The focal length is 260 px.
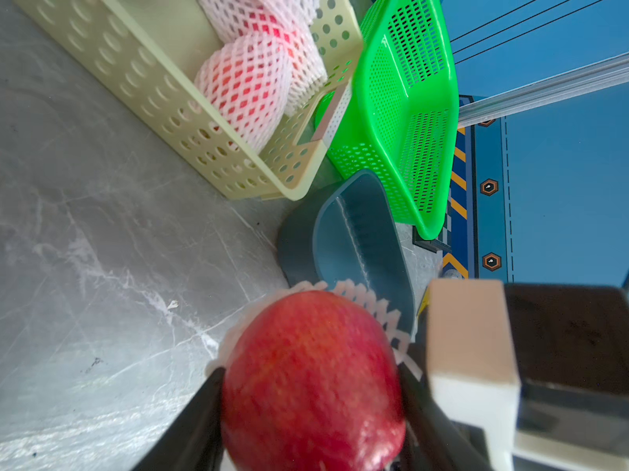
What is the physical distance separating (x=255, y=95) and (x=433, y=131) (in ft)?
1.450

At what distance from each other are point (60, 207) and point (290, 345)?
0.171 meters

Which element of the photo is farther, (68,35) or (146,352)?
(146,352)

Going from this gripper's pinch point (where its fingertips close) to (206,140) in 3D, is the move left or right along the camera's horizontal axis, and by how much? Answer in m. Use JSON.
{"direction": "left", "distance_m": 0.071}

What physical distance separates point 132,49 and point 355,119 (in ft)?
0.648

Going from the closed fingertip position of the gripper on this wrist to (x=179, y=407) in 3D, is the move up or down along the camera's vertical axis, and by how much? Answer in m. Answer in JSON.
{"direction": "down", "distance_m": 0.075}

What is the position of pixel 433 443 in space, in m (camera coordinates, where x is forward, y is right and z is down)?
(0.071, 0.031, 0.051)

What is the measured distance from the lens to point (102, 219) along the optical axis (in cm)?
17.1

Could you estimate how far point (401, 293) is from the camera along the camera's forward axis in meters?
0.403

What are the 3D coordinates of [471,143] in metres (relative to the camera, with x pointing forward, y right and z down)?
(0.793, 0.471, -0.260)

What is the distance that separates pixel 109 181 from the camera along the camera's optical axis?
175mm

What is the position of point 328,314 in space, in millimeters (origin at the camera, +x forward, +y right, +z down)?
(86, 4, 24)

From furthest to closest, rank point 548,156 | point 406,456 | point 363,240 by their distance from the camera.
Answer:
point 548,156
point 363,240
point 406,456

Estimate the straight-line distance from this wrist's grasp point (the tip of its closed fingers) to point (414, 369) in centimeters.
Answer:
5.0

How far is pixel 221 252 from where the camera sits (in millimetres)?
234

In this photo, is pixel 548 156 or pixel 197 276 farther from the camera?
pixel 548 156

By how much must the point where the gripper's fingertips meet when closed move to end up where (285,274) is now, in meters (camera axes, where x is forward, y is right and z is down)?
(0.193, -0.031, -0.009)

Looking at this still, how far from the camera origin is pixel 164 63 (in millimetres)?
126

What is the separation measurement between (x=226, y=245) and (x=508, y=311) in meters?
0.211

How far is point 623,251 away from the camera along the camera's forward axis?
1.883 feet

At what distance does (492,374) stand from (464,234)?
31.70 inches

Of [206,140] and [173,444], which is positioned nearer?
[173,444]

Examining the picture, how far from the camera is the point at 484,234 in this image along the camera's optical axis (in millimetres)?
738

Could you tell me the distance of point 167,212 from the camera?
20.1 cm

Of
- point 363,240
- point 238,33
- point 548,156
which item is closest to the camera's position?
point 238,33

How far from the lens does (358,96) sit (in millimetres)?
255

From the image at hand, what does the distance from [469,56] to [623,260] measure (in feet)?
1.759
